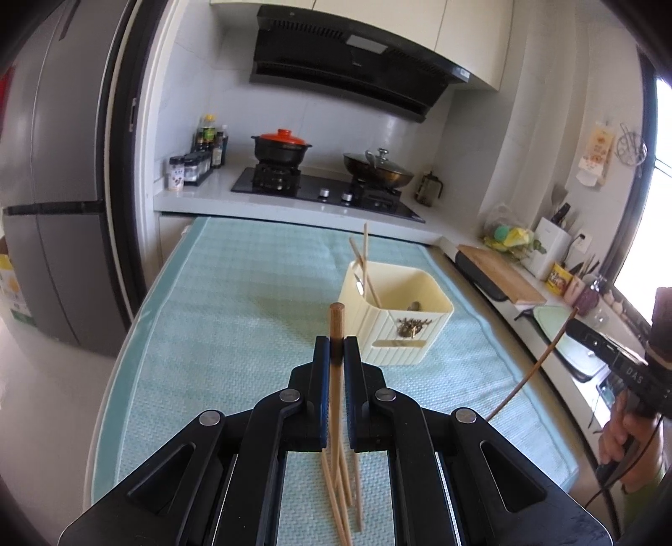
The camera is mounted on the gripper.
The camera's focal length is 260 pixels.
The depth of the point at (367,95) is 100.2 centimetres.
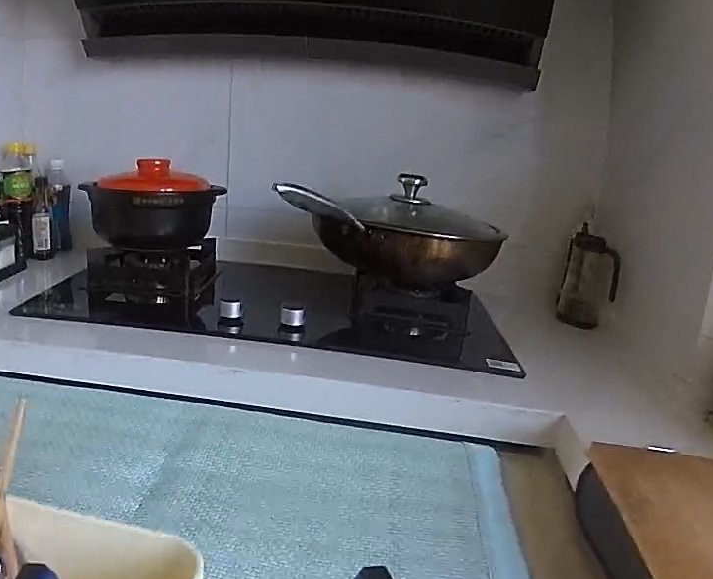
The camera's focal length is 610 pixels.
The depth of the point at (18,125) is 118.9 centimetres.
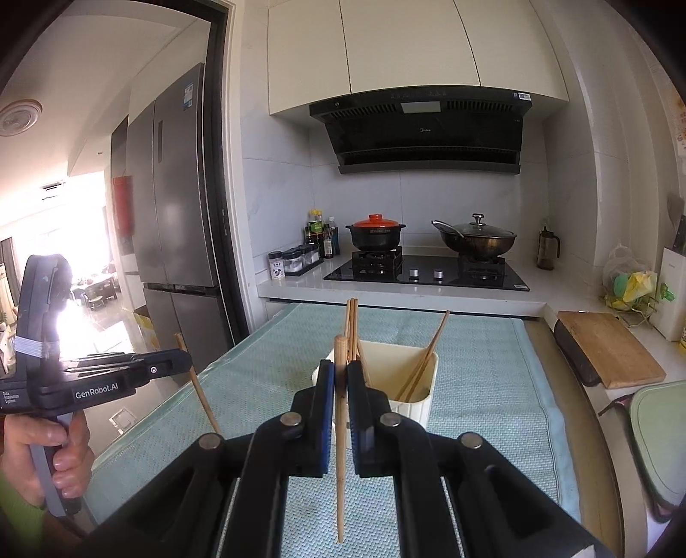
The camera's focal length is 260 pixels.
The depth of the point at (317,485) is 29.9 centimetres.
